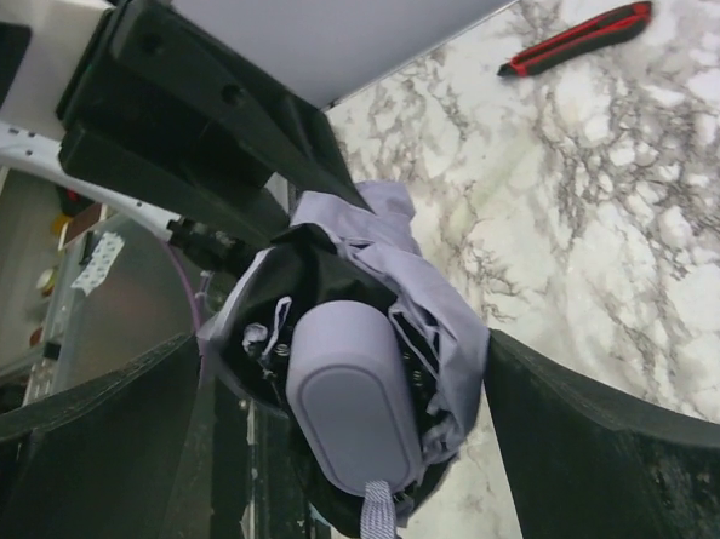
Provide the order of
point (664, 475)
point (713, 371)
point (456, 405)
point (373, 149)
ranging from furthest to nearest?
point (373, 149) → point (713, 371) → point (456, 405) → point (664, 475)

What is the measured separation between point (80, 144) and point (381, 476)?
164 mm

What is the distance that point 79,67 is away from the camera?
0.19 meters

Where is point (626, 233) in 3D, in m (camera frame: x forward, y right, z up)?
(0.421, 0.236, 0.032)

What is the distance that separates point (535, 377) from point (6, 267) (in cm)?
262.7

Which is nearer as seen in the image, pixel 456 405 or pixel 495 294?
pixel 456 405

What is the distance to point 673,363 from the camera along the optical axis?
14.14 inches

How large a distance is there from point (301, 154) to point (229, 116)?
1.23 inches

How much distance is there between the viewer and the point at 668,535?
6.1 cm

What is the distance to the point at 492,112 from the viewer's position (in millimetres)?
560

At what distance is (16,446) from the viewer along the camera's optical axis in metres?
0.07

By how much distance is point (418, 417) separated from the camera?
13.6 cm

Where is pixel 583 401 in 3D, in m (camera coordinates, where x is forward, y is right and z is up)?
(0.087, 0.041, -0.024)

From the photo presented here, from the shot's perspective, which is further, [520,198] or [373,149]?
[373,149]

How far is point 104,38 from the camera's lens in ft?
0.58

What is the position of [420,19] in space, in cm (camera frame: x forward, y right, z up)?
(68.0, 8.5, 35.5)

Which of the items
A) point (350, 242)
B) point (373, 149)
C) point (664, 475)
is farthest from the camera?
point (373, 149)

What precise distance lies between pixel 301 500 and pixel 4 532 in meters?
0.45

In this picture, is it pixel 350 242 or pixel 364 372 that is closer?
pixel 364 372

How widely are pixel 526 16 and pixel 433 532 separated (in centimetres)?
59.5

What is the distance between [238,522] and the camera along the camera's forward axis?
49.1 centimetres

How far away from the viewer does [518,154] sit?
51.6 cm

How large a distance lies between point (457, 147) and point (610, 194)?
185mm
